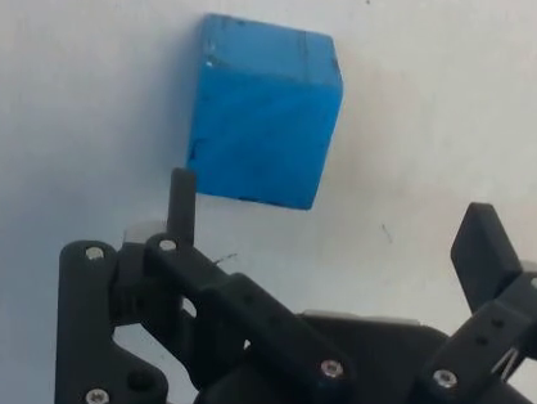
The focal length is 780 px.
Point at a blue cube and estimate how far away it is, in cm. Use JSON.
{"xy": [271, 86], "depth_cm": 25.9}
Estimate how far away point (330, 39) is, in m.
0.295
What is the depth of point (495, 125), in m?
0.325
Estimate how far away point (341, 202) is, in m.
0.350
